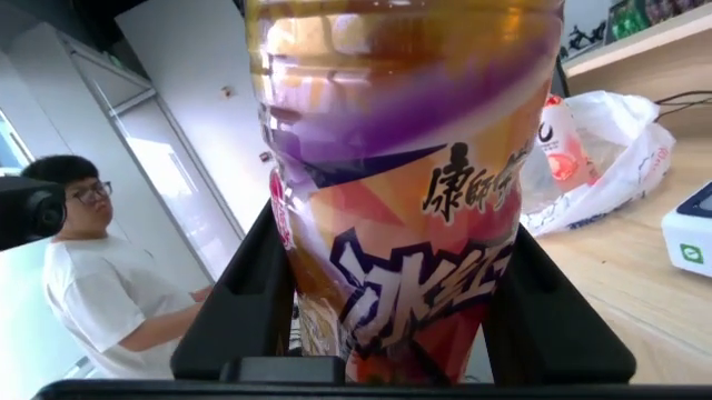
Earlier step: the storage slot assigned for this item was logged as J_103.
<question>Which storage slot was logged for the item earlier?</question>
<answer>Slot J_103.</answer>
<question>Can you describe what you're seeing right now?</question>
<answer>A bottle with a colourful label printed with Chinese characters is held up close between my dark gripper fingers, with a wooden surface holding a white plastic bag on the right and a person in glasses and a white T-shirt on the left.</answer>
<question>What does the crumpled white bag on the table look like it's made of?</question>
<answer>It looks like it's made of thin plastic.</answer>
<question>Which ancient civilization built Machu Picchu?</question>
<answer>The Inca civilization built Machu Picchu in the 15th century.</answer>
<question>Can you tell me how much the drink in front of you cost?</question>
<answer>No, I can't tell its price from this photo.</answer>
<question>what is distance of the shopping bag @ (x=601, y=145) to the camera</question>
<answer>611 millimeters</answer>
